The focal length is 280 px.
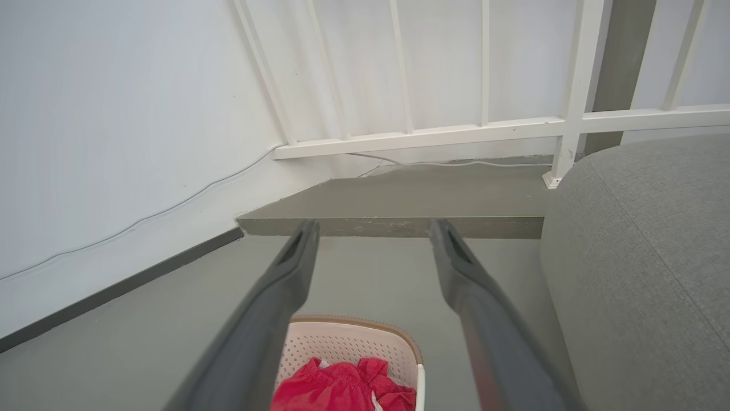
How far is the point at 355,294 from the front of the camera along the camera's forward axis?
0.684m

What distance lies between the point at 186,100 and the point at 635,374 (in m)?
1.010

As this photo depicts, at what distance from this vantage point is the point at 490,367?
0.203 feet

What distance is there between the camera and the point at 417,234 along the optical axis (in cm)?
79.3

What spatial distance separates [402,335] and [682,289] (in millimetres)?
316

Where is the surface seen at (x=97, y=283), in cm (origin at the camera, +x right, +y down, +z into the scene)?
(-84.0, 24.4, 83.4)

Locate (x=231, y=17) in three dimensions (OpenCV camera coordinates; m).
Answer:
(-0.368, -0.504, 0.738)

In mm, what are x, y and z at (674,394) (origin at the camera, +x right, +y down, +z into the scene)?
(233, 144, 198)

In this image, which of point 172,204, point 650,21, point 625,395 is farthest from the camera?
point 172,204

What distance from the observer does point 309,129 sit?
3.167 feet

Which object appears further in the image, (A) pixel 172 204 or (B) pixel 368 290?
(A) pixel 172 204

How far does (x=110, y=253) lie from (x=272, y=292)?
1.069 m

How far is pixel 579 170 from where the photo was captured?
0.412 m

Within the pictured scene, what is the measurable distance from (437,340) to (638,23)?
889 millimetres

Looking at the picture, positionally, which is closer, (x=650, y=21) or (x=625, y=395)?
(x=625, y=395)

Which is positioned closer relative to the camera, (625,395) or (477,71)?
(625,395)

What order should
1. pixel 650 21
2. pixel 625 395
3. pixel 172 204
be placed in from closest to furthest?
pixel 625 395 → pixel 650 21 → pixel 172 204

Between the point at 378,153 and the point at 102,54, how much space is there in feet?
2.647

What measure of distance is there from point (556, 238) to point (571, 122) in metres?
0.377

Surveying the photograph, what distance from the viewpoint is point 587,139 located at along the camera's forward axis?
79.2 centimetres

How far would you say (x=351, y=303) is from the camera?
0.664 metres

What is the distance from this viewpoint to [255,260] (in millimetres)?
870

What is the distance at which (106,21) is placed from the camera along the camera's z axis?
2.045ft
